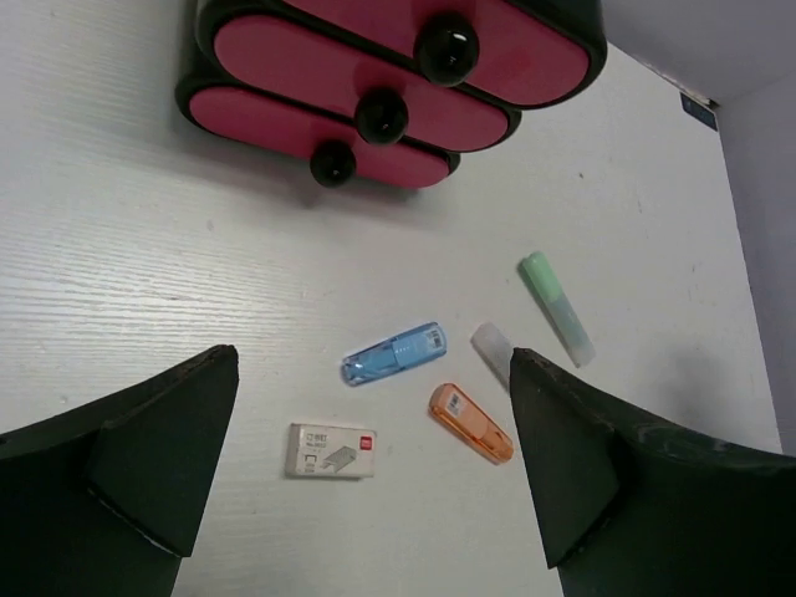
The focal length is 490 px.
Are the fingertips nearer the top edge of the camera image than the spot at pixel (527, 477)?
Yes.
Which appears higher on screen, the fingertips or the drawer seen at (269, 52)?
In the photo, the drawer seen at (269, 52) appears higher than the fingertips.
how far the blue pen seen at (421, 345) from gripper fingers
Distance is 20.8cm.
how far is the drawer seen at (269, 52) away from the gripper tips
About 17.4cm from the drawer seen at (269, 52).
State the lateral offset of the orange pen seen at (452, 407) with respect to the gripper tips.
Roughly 5.1cm right.
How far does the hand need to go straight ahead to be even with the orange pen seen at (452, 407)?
The orange pen seen at (452, 407): 8.7cm.
